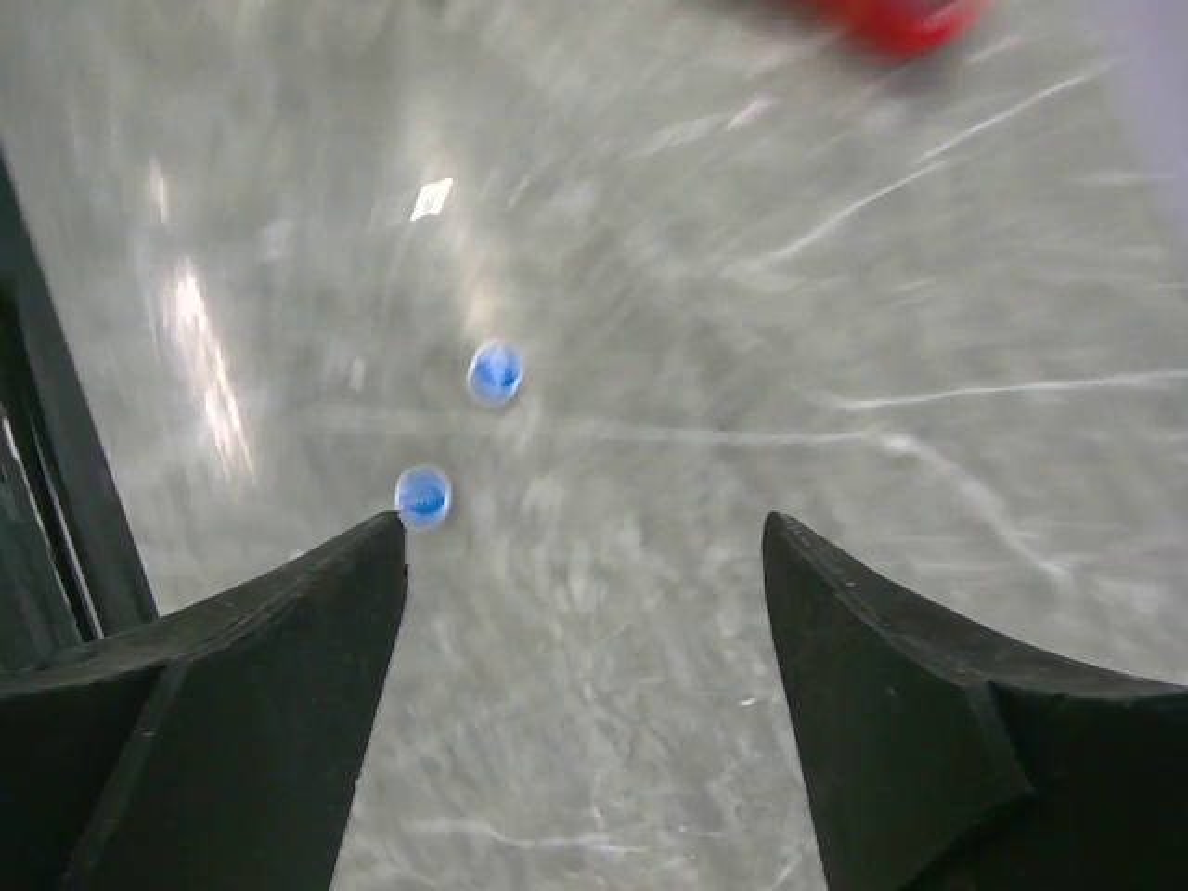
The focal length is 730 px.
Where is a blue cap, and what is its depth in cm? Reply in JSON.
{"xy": [422, 487], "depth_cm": 40.3}
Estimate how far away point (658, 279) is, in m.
0.443
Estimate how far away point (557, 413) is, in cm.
42.2
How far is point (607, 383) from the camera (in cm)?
43.0
